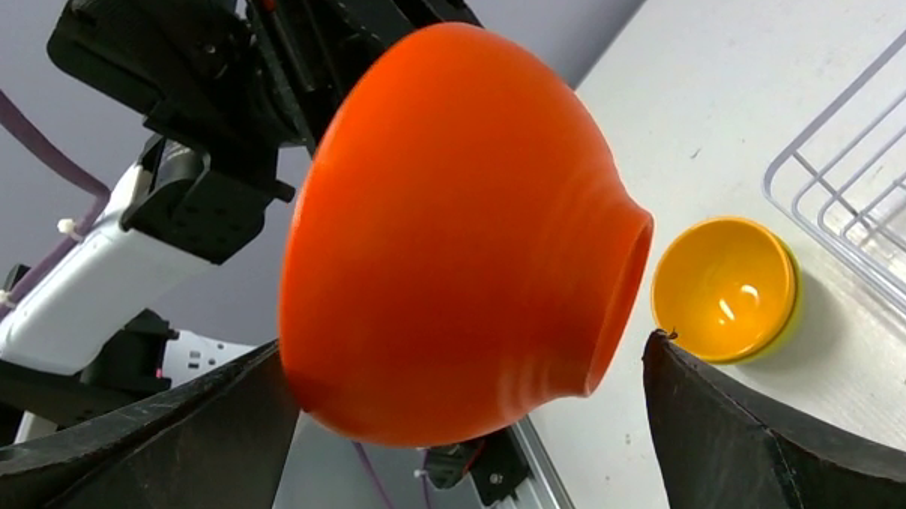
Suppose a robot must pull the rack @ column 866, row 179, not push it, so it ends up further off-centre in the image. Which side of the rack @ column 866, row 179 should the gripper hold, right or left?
right

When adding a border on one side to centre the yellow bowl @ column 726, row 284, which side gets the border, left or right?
right

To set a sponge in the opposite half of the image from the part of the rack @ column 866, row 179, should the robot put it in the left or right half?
left

